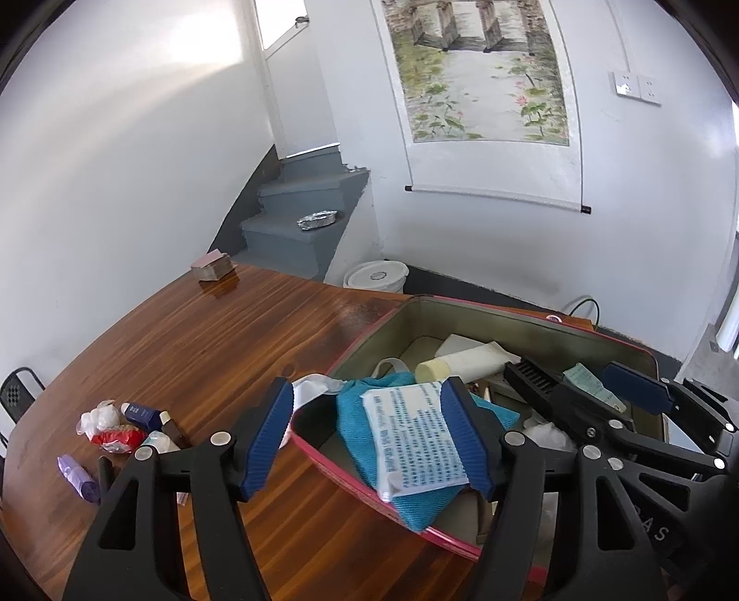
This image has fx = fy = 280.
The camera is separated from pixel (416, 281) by 148 centimeters.
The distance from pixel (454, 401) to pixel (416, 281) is 141 centimeters.
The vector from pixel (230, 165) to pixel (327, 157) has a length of 72 centimeters.
